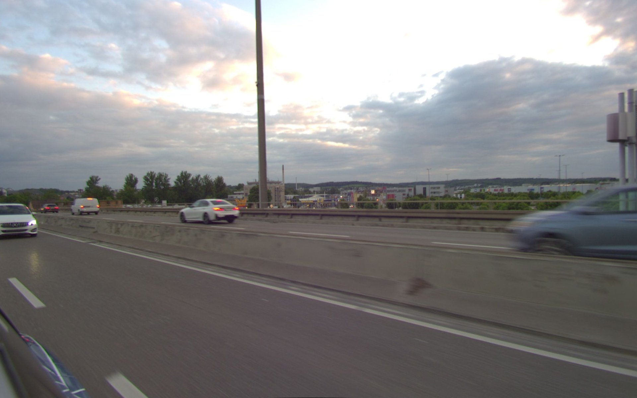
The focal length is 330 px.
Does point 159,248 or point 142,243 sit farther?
point 142,243

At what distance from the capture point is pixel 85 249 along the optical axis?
36.6 ft

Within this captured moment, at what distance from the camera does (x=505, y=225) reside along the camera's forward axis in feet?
41.8

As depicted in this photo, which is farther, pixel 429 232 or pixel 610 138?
pixel 610 138

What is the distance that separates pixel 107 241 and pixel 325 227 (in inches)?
361

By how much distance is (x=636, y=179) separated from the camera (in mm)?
46692

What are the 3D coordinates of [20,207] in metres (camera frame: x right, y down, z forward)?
(-15.27, 0.49, 17.23)

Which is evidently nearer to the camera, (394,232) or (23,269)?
(23,269)

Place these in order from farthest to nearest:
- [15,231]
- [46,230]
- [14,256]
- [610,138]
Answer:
[610,138] → [46,230] → [15,231] → [14,256]

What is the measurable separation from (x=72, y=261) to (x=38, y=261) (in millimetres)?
1059

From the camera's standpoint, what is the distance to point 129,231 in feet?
42.5

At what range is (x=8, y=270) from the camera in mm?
7459

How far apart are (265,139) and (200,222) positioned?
42.3 ft

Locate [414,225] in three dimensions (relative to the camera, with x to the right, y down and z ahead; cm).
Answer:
(442, 116, 1449)

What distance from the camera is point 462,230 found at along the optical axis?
13155 mm

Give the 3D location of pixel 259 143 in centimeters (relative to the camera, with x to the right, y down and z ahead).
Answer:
(-491, -484, 3001)

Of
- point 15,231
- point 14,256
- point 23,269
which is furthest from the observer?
point 15,231

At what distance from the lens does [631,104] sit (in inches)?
1844

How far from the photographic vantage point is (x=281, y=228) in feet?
52.5

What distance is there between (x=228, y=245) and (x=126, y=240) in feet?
20.0

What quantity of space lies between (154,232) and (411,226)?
1031cm

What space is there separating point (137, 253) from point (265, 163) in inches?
813

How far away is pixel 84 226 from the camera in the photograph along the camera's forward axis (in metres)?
17.1
